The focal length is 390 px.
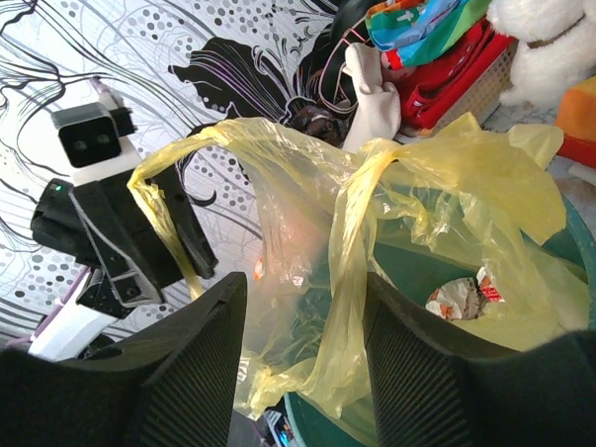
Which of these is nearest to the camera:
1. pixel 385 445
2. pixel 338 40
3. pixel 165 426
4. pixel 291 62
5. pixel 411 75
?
pixel 165 426

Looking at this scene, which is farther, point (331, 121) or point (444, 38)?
point (331, 121)

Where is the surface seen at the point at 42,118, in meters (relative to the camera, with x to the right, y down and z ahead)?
(-0.469, -0.193, 0.705)

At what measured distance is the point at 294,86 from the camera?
0.883 m

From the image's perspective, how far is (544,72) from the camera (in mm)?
538

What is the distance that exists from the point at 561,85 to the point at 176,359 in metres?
0.652

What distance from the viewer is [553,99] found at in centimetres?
56.1

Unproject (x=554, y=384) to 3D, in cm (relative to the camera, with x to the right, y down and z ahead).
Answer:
(2.6, 1.6, 3.7)

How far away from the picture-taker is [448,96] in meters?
0.595

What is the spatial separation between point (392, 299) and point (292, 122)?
33.08 inches

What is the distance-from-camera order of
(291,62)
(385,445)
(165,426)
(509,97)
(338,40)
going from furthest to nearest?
1. (291,62)
2. (338,40)
3. (509,97)
4. (385,445)
5. (165,426)

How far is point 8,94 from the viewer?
0.675m

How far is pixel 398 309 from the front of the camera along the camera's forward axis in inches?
3.93

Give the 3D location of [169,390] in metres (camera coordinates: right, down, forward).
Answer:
(-0.022, 0.028, 0.065)

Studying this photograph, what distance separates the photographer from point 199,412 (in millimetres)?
82

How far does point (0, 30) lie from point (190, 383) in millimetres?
826

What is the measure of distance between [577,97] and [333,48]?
18.84 inches

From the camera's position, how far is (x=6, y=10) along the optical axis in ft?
2.114

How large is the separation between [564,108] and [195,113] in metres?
0.654

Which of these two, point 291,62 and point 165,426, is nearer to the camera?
point 165,426

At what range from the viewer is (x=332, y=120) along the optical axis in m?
0.801

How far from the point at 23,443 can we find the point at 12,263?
0.894 m
